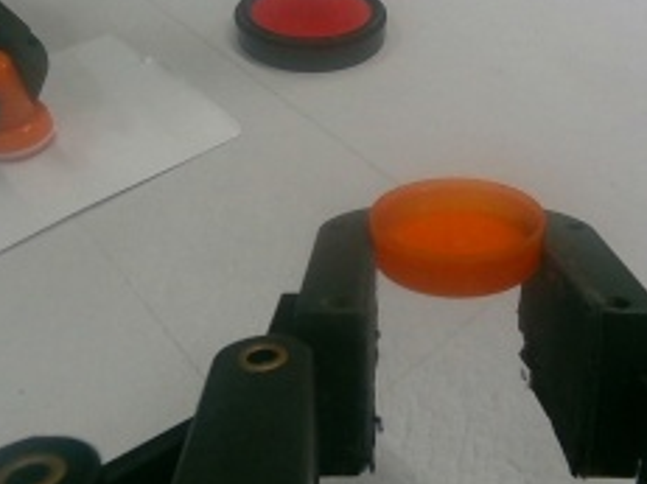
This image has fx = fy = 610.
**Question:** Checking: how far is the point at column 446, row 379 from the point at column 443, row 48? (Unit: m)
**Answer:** 0.173 metres

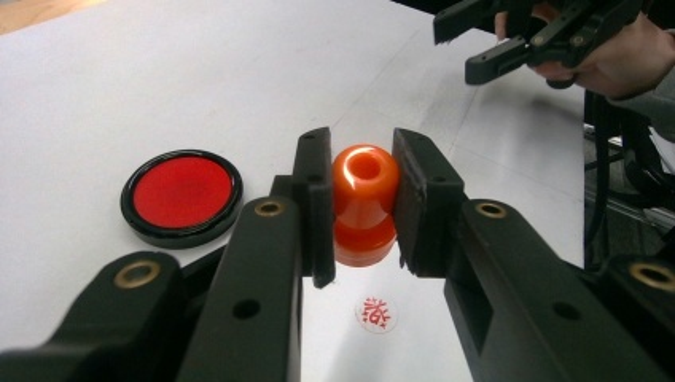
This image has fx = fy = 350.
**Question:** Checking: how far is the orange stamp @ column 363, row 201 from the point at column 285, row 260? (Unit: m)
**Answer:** 0.039 metres

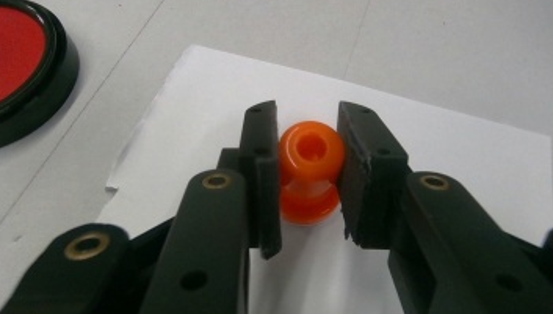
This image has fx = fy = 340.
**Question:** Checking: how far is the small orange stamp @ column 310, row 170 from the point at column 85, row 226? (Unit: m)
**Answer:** 0.055 metres

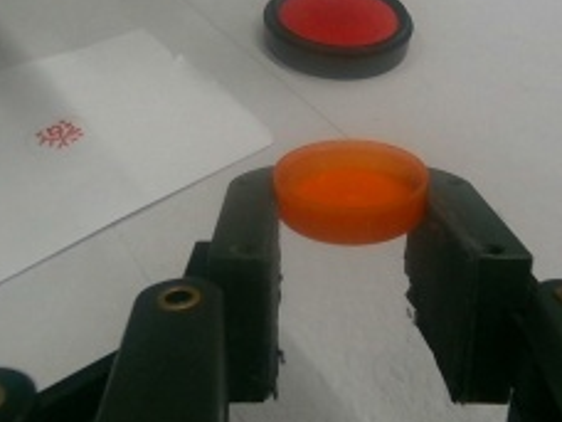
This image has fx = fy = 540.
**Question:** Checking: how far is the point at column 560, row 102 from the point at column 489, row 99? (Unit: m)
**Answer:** 0.032 metres

